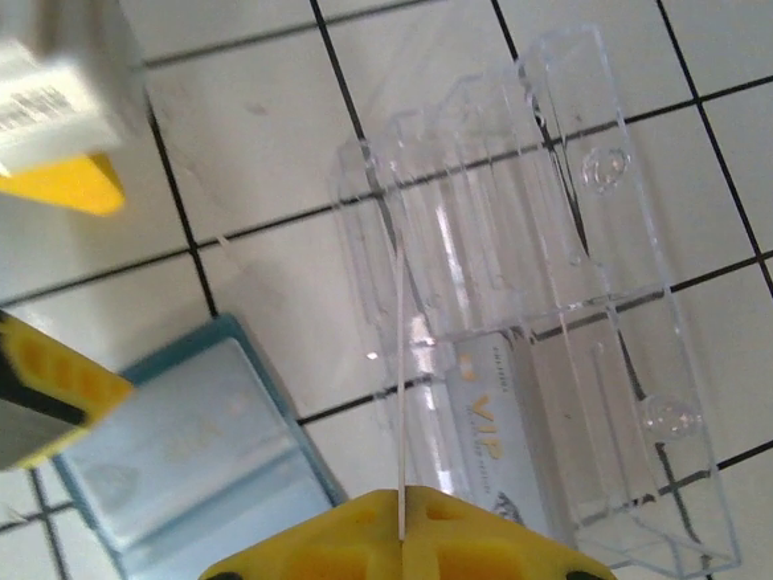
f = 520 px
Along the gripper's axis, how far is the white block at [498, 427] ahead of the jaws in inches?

4.0

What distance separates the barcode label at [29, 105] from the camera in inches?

4.7

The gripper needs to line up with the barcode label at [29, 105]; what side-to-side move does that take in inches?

left 3.3

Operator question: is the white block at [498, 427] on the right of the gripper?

yes

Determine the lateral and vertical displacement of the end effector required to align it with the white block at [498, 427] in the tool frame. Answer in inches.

right 1.6, then down 2.3

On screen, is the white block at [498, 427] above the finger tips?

yes

